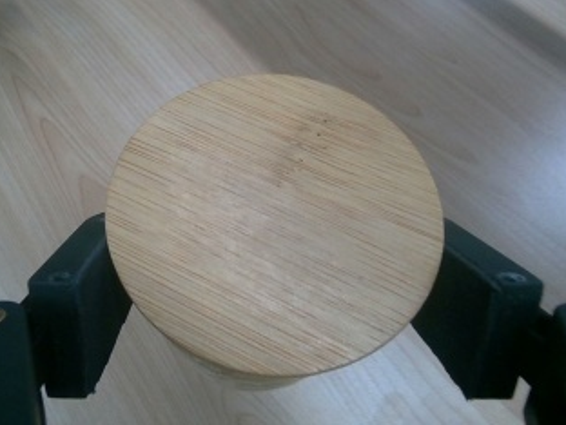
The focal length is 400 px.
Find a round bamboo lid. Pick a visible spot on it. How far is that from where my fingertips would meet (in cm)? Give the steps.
Where the fingertips would meet: at (261, 230), depth ≈ 11.2 cm
Round bamboo lid: at (276, 229), depth ≈ 7.6 cm
Forward = object depth − fingertip depth = 7.6 − 11.2 = -3.6 cm
Right of the fingertips ≈ 0.0 cm
Down from the fingertips ≈ -0.2 cm
Straight-line distance = √(forward² + right² + down²) = √((-3.6)² + 0.0² + (-0.2)²) = 3.6 cm
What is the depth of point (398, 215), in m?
0.078
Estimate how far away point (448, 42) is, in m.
0.365
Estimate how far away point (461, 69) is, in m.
0.353
